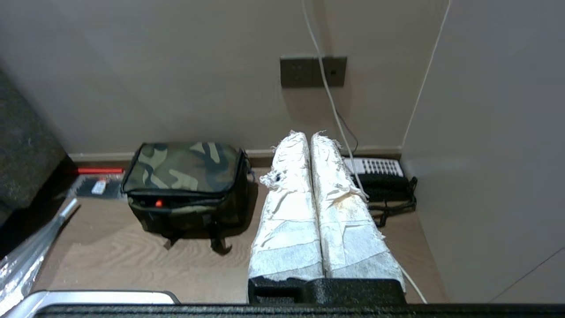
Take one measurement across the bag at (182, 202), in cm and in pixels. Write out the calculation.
Real span ~ 29.1 cm
Endpoints: (176, 240), (193, 142)
Span in pixels = sqrt((193 - 176)**2 + (240 - 142)**2) = 99 px
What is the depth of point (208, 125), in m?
0.91
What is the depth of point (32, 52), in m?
0.73
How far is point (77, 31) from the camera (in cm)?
69.1
